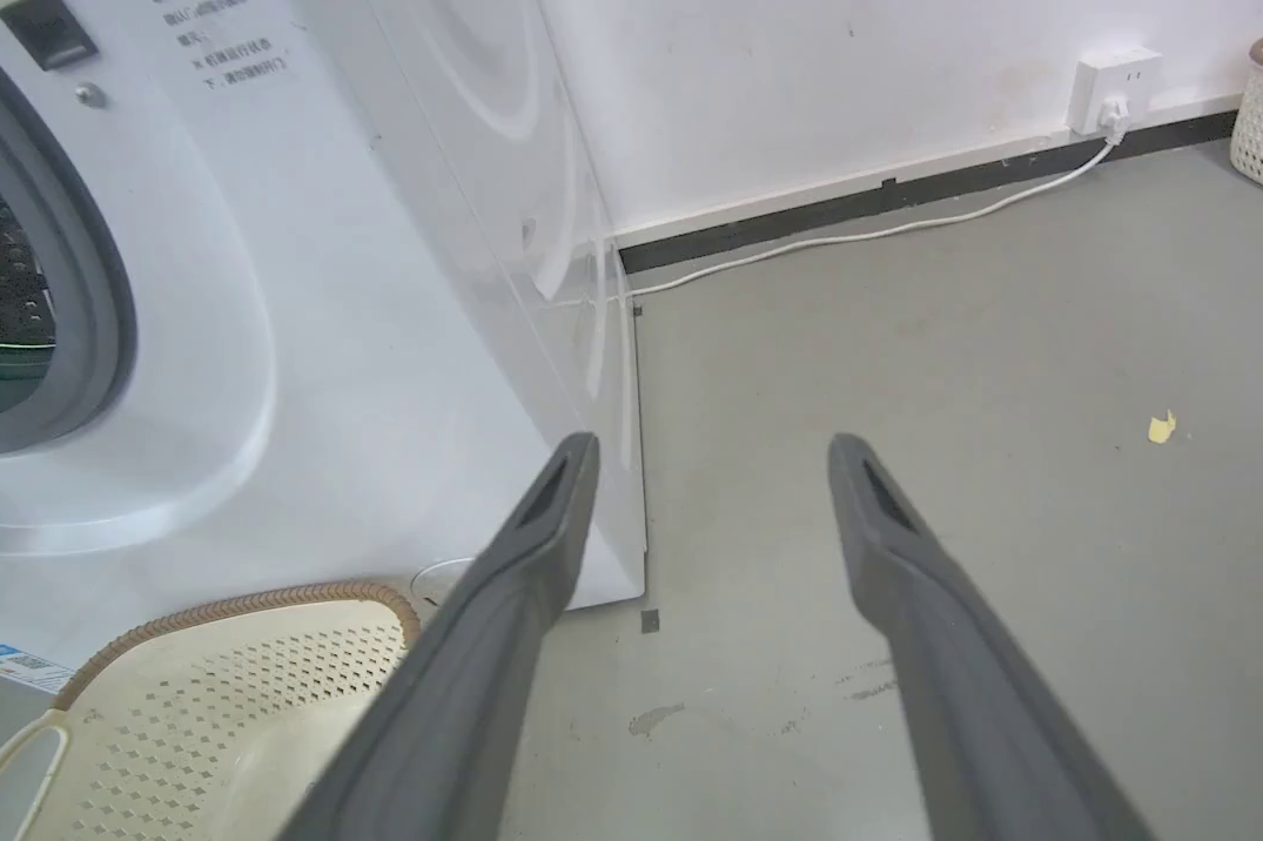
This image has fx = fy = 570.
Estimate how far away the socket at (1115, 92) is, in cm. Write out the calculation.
True span ≈ 11.2 cm
Endpoints: (1072, 92), (1155, 92)
Apparent span = 1155 - 1072 = 83 px
Depth = focal length · true span / apparent span = 570 · 11.2 / 83 = 76.9 cm
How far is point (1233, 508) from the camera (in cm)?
47.1
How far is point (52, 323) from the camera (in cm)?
28.7
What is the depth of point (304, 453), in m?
0.317
